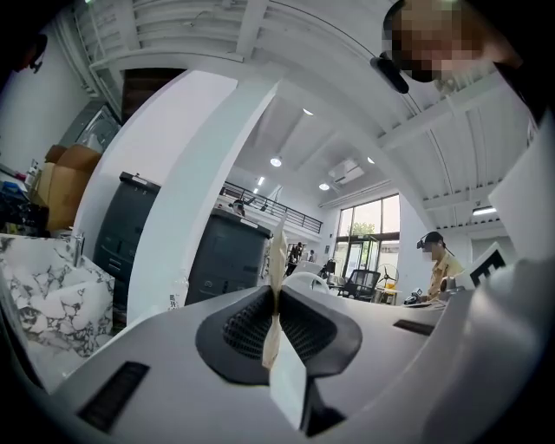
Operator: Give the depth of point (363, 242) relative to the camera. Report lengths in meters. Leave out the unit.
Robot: 4.84
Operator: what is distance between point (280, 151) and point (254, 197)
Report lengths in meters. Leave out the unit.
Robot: 2.49
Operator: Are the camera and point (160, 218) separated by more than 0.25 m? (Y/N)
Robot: Y.
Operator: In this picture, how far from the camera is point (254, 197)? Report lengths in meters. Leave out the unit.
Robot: 6.20
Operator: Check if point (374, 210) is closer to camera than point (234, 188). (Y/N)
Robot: Y.
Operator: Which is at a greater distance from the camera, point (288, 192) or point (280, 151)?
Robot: point (288, 192)
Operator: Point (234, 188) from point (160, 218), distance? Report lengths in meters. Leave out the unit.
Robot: 6.02
